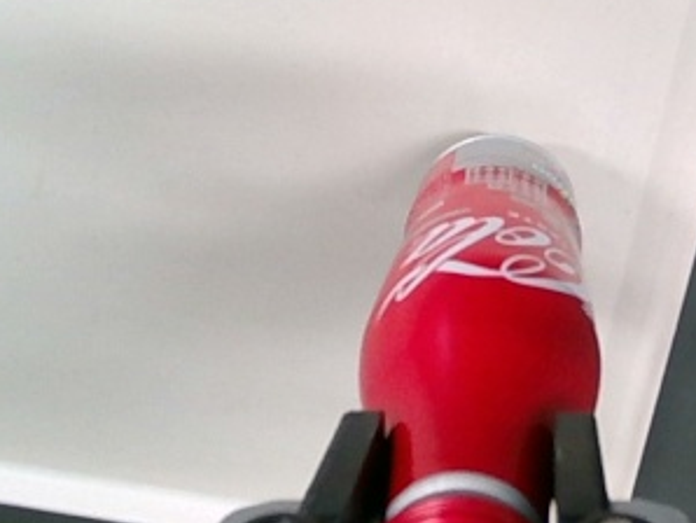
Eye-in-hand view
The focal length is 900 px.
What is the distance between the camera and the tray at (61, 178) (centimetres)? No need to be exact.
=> 33 cm.
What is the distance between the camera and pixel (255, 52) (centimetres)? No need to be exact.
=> 30 cm.
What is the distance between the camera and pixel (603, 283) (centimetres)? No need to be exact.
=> 32 cm.
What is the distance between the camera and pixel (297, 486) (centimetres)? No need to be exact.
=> 36 cm.
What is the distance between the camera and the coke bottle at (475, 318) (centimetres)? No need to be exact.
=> 17 cm.
